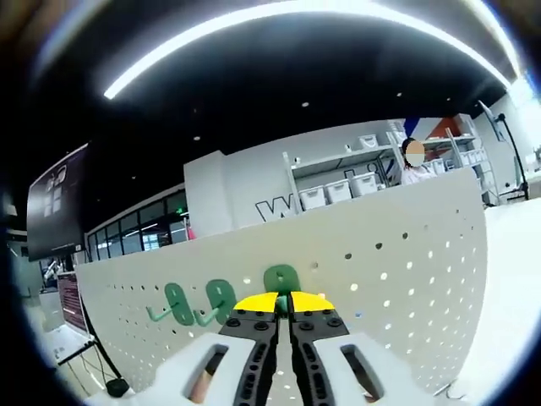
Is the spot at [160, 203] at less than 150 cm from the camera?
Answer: No
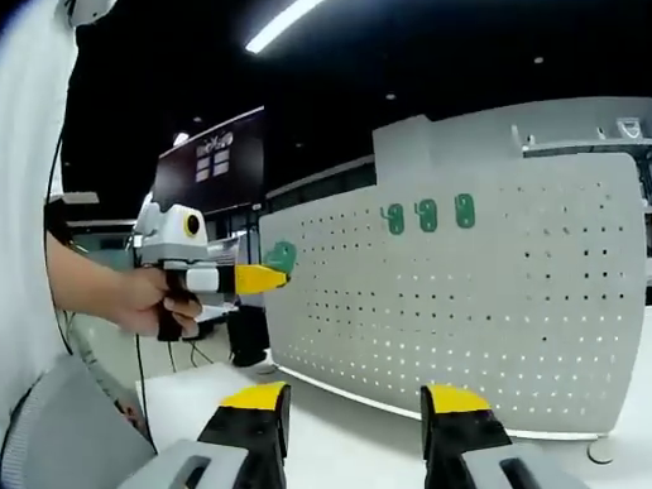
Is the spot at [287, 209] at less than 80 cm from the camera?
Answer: Yes
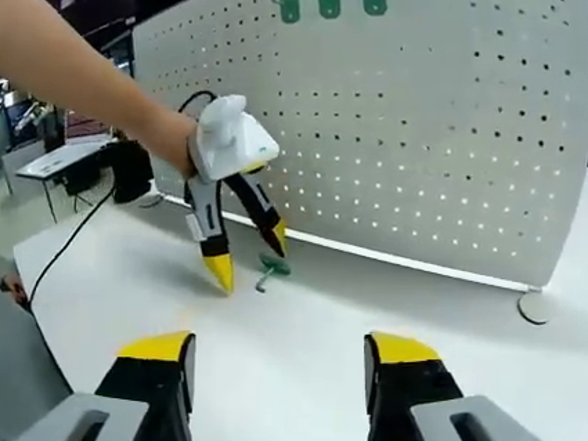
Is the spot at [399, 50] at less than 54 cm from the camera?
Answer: Yes
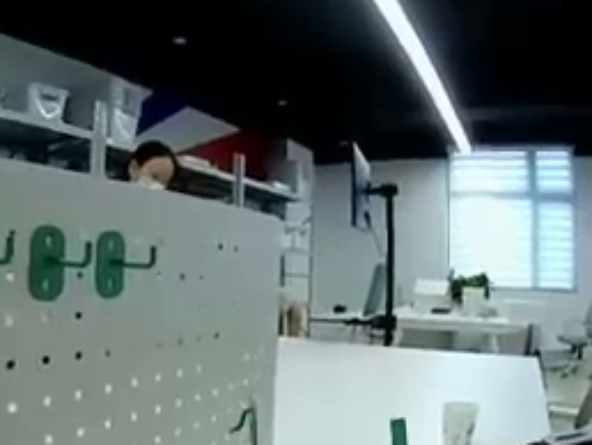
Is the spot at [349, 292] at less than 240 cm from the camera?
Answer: No
